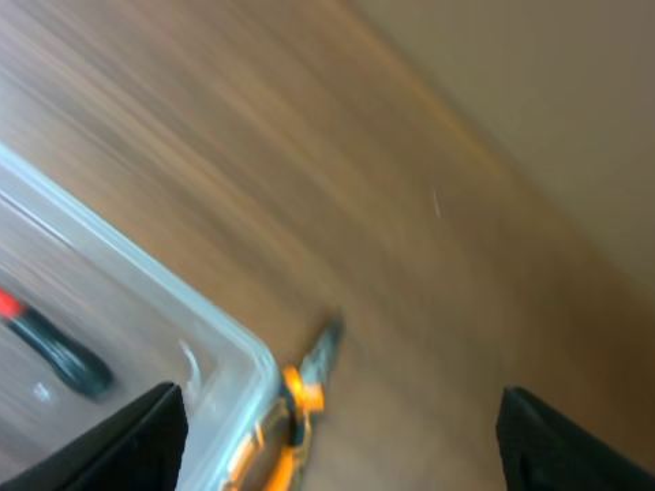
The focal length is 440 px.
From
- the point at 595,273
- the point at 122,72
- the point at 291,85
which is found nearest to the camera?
the point at 122,72

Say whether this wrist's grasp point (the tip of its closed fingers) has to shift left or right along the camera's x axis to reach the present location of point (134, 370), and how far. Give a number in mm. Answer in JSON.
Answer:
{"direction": "left", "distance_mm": 135}

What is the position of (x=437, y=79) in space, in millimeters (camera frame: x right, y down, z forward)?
(116, -175, 461)

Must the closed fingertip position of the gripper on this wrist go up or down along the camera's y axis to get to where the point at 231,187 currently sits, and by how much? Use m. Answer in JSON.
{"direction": "up", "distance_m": 0.081}

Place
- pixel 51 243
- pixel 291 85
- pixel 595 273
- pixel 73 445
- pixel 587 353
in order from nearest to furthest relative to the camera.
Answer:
pixel 73 445 < pixel 51 243 < pixel 291 85 < pixel 587 353 < pixel 595 273

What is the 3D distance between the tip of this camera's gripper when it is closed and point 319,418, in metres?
0.272

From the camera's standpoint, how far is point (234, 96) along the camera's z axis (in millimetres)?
380

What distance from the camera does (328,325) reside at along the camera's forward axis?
14.42 inches

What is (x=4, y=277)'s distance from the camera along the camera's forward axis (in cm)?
29.0

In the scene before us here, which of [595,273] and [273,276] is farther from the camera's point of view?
[595,273]

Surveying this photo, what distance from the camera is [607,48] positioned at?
34.1cm

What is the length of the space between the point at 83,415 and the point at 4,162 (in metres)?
0.177

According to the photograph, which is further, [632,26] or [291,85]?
[291,85]

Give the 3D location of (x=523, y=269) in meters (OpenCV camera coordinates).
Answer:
(0.208, 0.025, 0.461)

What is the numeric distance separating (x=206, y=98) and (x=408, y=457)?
34.4cm

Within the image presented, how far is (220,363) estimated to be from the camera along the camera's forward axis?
0.328 metres

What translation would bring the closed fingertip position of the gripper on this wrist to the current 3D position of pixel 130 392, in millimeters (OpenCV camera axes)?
(-136, 65, 208)

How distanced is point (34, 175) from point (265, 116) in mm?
179

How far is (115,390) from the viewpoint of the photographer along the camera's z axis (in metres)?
0.299

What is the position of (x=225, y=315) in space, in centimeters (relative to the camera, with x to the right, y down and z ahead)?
(-7.7, 5.3, 33.8)

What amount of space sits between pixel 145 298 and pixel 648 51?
0.418 m

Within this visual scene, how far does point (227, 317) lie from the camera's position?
1.109 ft

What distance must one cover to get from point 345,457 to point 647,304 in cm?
42.9

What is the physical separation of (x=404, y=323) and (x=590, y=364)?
23.7 centimetres

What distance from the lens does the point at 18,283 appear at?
0.292 m

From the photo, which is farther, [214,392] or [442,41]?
[442,41]

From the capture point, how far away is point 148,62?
0.358 m
